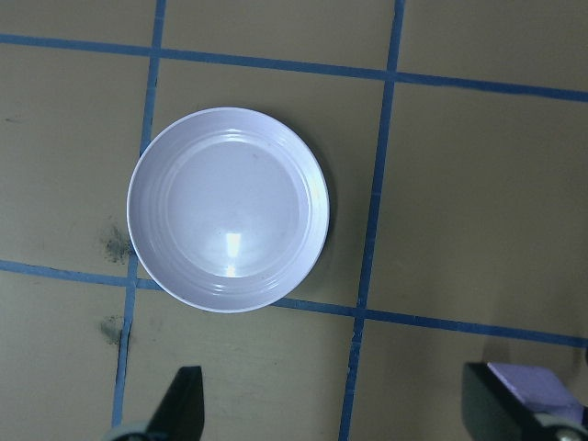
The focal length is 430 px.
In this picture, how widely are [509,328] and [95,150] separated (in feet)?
1.517

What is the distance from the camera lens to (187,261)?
0.438 metres

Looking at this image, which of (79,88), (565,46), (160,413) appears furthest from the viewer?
(79,88)

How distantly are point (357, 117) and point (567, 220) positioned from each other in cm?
23.0

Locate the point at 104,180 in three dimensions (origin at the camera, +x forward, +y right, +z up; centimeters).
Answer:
(44.7, -20.5, 3.9)

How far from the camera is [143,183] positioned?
425mm

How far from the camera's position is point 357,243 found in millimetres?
431

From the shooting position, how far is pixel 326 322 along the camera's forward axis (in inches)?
17.13

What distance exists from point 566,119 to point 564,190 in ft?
0.227

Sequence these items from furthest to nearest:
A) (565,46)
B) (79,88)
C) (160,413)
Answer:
(79,88) → (565,46) → (160,413)

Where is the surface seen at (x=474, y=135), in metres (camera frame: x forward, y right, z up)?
(0.420, 0.173, 0.082)

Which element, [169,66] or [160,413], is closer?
[160,413]

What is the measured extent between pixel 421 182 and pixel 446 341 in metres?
0.162

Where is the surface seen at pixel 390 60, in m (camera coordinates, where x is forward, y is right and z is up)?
(0.423, 0.090, 0.157)

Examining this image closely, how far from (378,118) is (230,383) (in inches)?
12.34

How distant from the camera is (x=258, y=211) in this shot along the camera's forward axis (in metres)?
0.434

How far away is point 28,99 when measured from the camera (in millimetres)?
450

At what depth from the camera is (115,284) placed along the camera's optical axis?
1.475 feet

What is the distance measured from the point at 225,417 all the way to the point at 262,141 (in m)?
0.290

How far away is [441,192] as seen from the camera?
16.67 inches

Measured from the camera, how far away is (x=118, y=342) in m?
0.451
